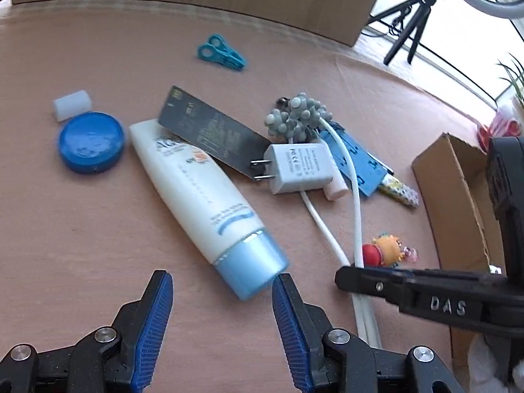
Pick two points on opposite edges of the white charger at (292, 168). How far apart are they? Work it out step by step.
True size ≈ 3.7 cm
Opposite edges: (290, 144), (295, 191)
Size in pixels = √((295 − 290)² + (191 − 144)²) = 47 px
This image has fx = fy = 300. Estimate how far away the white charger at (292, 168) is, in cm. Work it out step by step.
Depth = focal length × true size / size in pixels = 300 × 3.7 / 47 = 23.6 cm
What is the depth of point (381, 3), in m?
0.460
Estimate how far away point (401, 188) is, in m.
0.269
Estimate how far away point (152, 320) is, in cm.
8.9
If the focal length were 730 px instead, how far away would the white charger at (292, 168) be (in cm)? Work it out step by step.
Depth = focal length × true size / size in pixels = 730 × 3.7 / 47 = 57.5 cm
